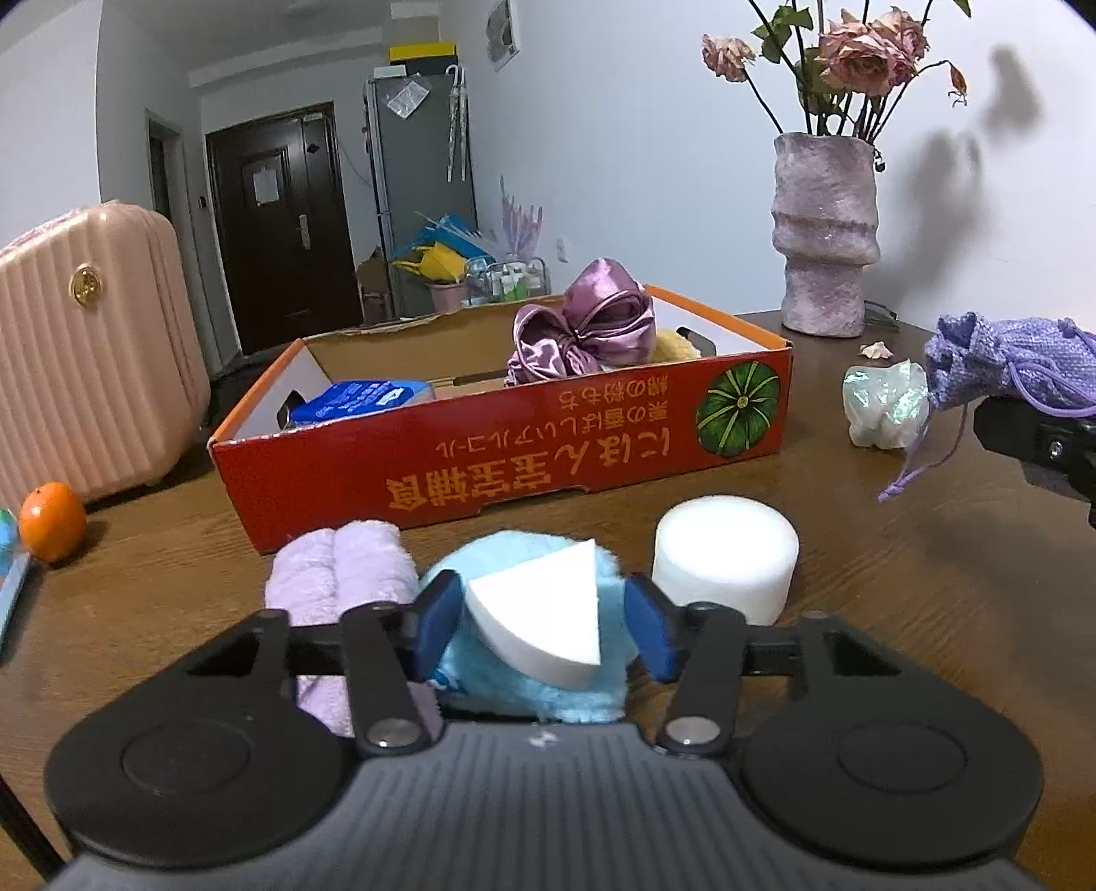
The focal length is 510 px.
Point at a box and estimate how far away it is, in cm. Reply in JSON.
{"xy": [477, 447], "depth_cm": 25.1}
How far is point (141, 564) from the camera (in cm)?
24.7
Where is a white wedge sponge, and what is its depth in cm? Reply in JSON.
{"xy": [534, 614], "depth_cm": 13.5}
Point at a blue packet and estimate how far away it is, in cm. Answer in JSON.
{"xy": [348, 397], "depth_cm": 28.9}
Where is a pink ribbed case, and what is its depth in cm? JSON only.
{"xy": [123, 304], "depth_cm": 26.5}
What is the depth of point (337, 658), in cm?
9.0
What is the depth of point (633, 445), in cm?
27.2
